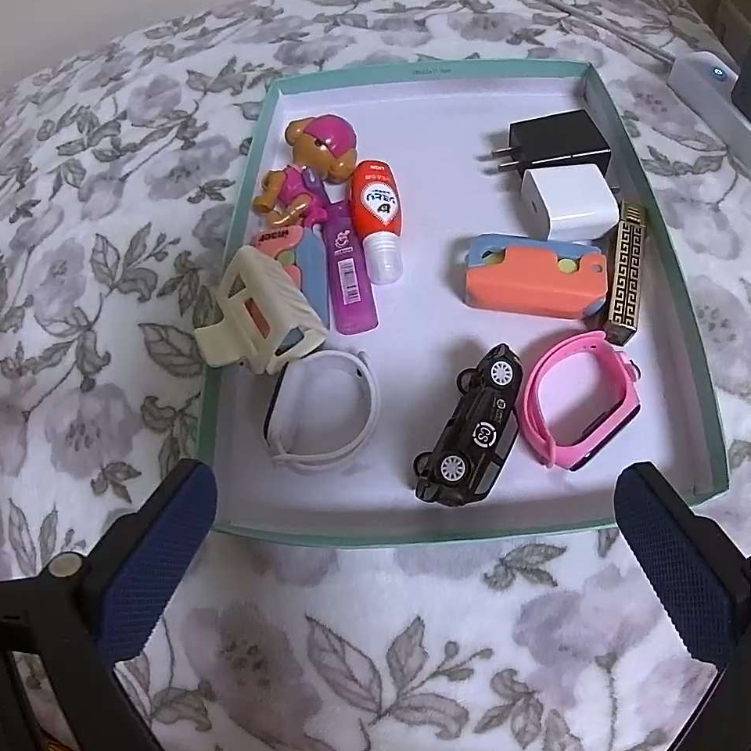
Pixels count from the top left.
Question: If y counts upward from the bottom of the image, does max(y of the black charger at pixel 560,138, y of the purple tube at pixel 349,279) equal the y of the black charger at pixel 560,138?
Answer: yes

Question: Sweeping your gaze up the frame from its lower edge, which would you notice first, the white smartwatch at pixel 325,421 or the black charger at pixel 560,138?
Answer: the white smartwatch

Question: After rotating the image a quarter turn to the left, would the black toy car at pixel 474,429 sit below or above the white power strip at pixel 724,107?
Answer: below

Question: Someone named the side of the purple tube at pixel 349,279 that the black charger at pixel 560,138 is on and got it wrong. Which side did they name, right or left?
Answer: left

Question: If a visual-servo error is the white power strip at pixel 724,107's pixel position minus the pink cap at pixel 335,132's, does the x part of that error point right or left?
Answer: right

Question: Suppose a robot must pull the patterned gold bar at pixel 627,271, not push it, so it ends up further off-centre in the image. Which side of the patterned gold bar at pixel 627,271 should the gripper hold, left or right?
Answer: right

